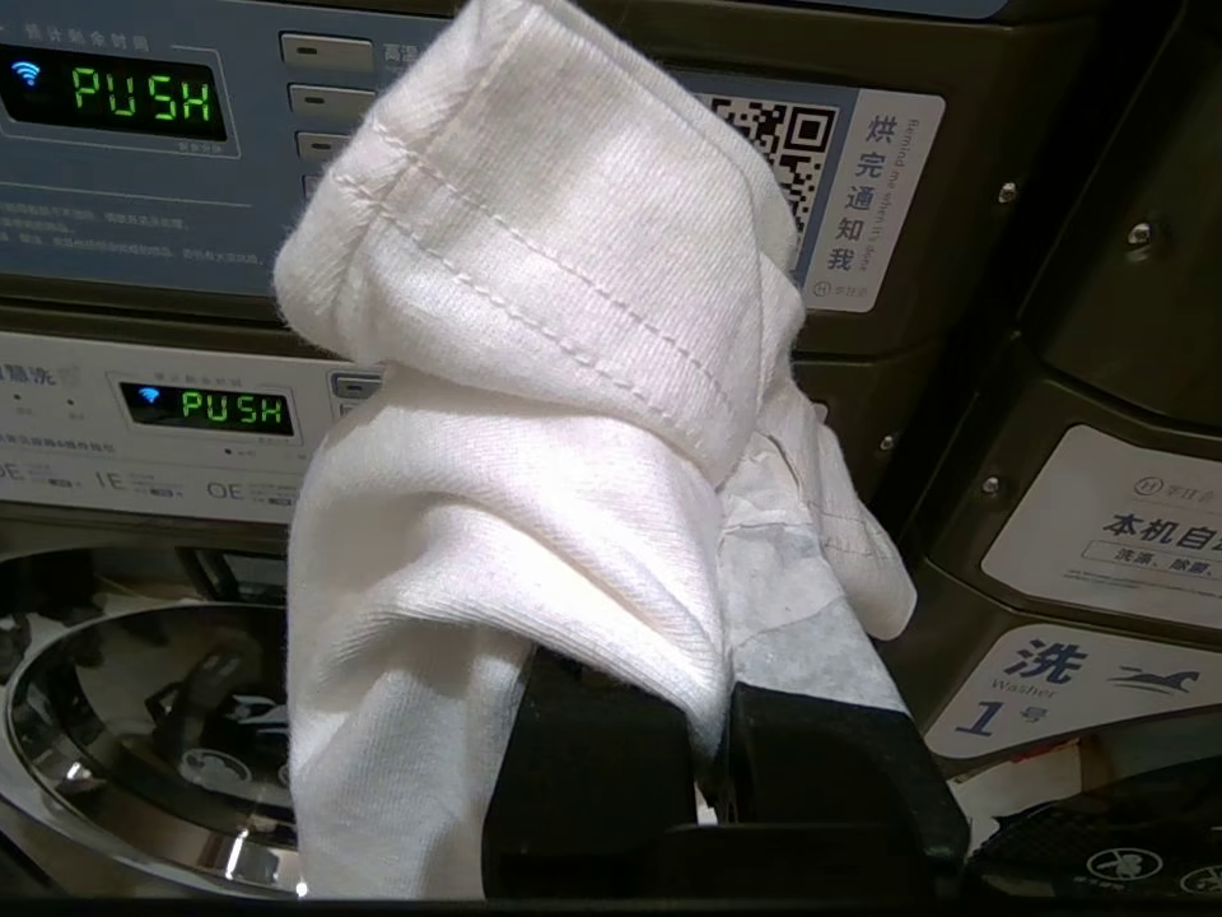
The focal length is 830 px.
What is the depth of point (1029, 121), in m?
0.28
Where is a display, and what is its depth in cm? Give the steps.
Position in the image: (141, 92)
Opposite edges: (100, 130), (108, 55)
Apparent size = sqrt((108 - 100)^2 + (130 - 55)^2) = 75 px
Real size: about 2.4 cm
Depth = focal length * real size / apparent size = 830 * 2.4 / 75 = 26.6 cm
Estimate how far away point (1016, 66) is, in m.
0.26
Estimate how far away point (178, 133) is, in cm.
26.6
